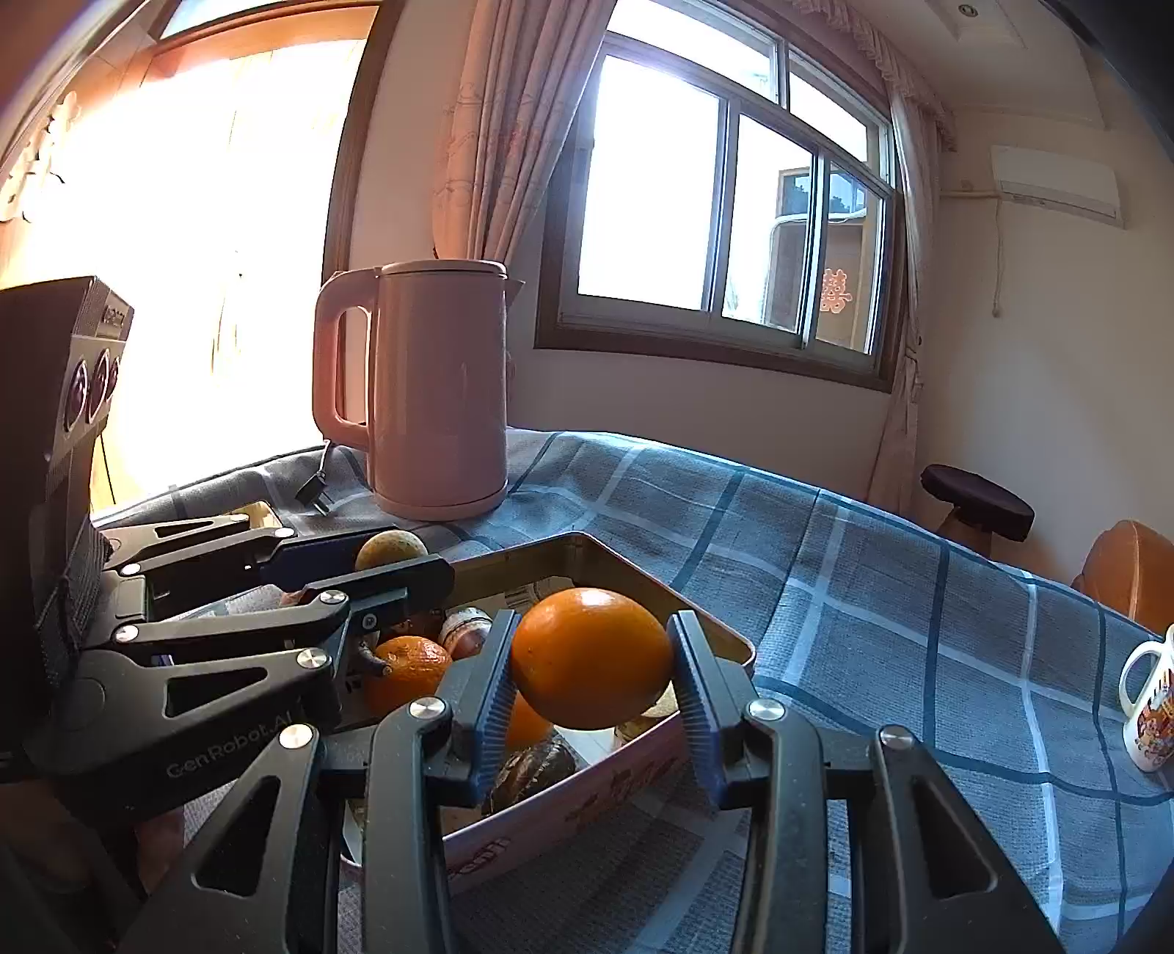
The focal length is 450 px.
In millimetres, what is the displacement from the camera's optical center to the pink kettle? Use the axes x right, y down, z forward. -> (-137, -63, 371)
